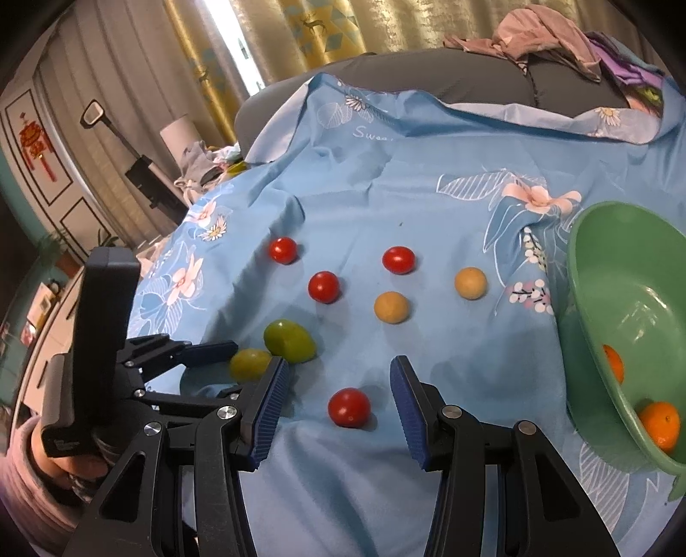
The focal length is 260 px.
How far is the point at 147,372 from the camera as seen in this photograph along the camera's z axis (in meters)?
0.15

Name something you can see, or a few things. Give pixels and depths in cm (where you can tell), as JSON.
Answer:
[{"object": "grey sofa", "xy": [471, 81]}, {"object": "cabinet", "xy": [46, 154]}, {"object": "green bowl", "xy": [600, 274]}, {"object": "red tomato", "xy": [348, 406], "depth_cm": 15.1}]

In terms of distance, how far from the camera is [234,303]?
0.808 feet

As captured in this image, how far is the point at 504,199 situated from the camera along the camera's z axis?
221 mm

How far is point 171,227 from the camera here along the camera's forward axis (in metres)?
1.55

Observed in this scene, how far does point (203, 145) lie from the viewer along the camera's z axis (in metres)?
0.65

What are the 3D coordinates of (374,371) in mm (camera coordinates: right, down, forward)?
(24, 57, 187)

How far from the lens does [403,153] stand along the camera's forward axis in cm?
40.2

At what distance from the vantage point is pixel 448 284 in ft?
0.70

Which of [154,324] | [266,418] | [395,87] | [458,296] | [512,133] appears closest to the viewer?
[266,418]

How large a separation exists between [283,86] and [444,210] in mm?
577

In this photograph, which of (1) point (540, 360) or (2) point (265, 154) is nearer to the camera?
(1) point (540, 360)

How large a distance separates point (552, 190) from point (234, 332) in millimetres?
411

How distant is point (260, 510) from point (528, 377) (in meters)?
0.19

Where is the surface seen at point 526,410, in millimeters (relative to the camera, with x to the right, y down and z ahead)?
(101, 64, 108)

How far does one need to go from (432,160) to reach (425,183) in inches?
4.63

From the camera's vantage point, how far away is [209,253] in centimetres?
35.5

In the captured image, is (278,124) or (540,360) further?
(278,124)
